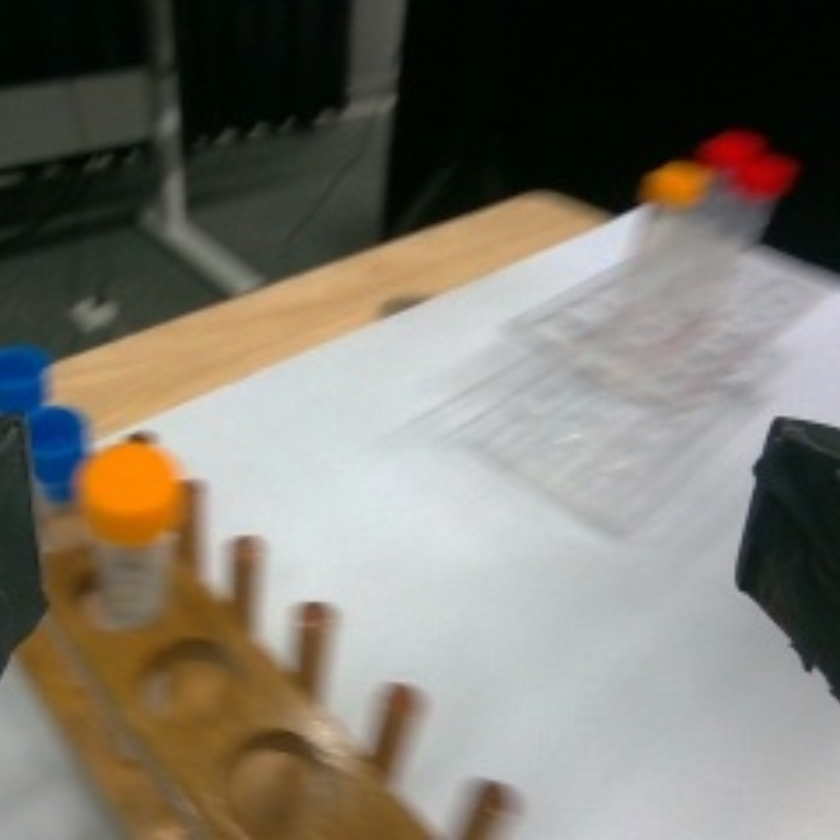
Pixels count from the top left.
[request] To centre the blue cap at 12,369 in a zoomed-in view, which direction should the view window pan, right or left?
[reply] left
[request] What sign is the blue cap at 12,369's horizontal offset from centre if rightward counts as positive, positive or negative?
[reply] negative
